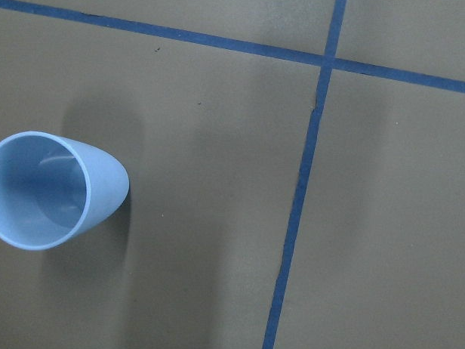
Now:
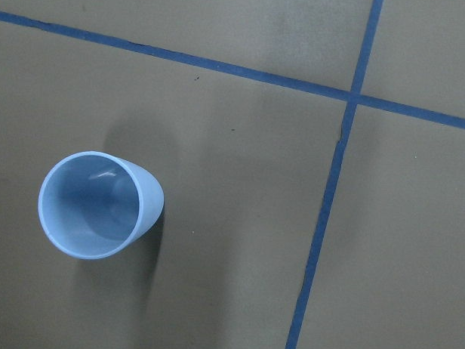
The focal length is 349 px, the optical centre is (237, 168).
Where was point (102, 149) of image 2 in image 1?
[59, 131]
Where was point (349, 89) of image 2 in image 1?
[322, 53]
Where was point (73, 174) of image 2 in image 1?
[18, 158]
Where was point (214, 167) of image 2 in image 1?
[181, 145]
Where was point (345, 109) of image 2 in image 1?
[319, 75]
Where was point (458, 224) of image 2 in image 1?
[445, 193]
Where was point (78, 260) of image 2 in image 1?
[42, 252]
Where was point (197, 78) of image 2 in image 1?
[157, 49]
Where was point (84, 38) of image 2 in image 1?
[33, 11]
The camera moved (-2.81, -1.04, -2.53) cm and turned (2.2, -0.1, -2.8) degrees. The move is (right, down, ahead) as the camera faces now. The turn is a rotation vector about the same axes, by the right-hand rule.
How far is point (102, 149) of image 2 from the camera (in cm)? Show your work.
Match in image 1: (59, 131)
Lens distortion: small
Without the rotation = (59, 131) rotated by (-2.2, 0.1, 2.8) degrees = (62, 136)
Parallax in x = 62 - 102 = -40 px
Pixels from centre = 62 - 237 = -175 px
Depth = (focal length * move right - pixels from centre * move ahead) / parallax = (349 * (-2.81) - (-175) * (-2.53)) / (-40) = (-980.69 - 442.75) / (-40) = -1423.44 / (-40) = 35.6 cm
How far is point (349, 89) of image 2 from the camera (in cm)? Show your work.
Match in image 1: (322, 53)
Lens distortion: small
Without the rotation = (322, 53) rotated by (-2.2, 0.1, 2.8) degrees = (327, 72)
Parallax in x = 327 - 349 = -22 px
Pixels from centre = 327 - 237 = 90 px
Depth = (focal length * move right - pixels from centre * move ahead) / parallax = (349 * (-2.81) - 90 * (-2.53)) / (-22) = (-980.69 - (-227.7)) / (-22) = -752.99 / (-22) = 34.2 cm
